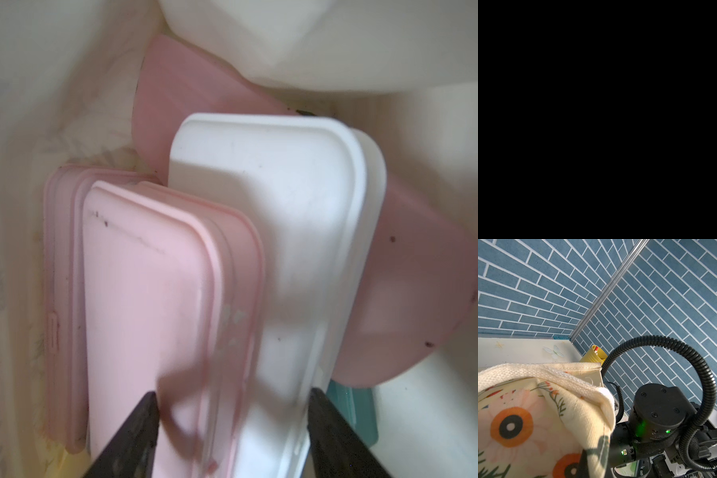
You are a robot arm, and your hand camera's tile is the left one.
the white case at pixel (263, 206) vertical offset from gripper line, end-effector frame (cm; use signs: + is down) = -6.0
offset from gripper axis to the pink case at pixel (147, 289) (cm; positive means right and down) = -2.7, -3.6
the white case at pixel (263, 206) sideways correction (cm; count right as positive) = +1.1
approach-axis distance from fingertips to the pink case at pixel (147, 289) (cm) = 1.1
